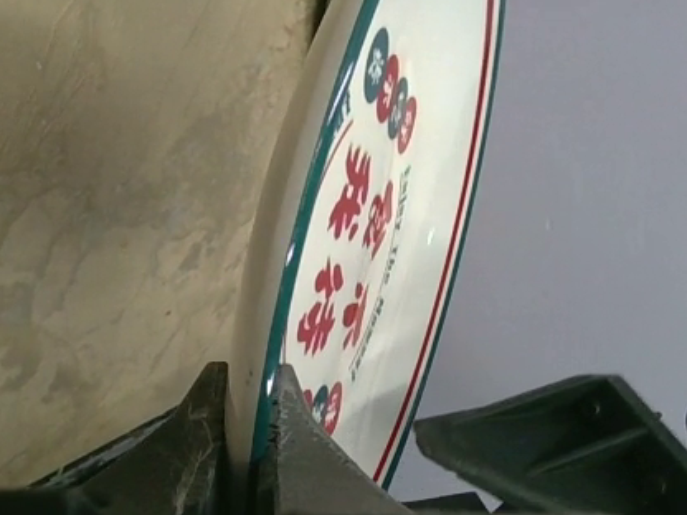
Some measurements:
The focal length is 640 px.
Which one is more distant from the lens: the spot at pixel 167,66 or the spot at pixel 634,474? The spot at pixel 167,66
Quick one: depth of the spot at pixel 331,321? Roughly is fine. Around 7 inches
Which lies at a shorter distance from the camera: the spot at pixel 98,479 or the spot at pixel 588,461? The spot at pixel 98,479
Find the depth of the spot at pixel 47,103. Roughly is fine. Around 9 inches
